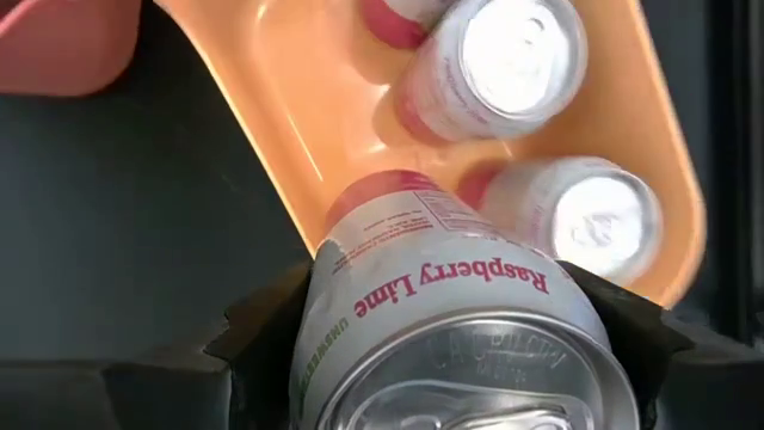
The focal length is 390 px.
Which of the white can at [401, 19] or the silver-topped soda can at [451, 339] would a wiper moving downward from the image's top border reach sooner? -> the white can
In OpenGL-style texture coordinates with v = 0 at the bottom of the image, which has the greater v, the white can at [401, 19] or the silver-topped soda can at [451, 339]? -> the white can
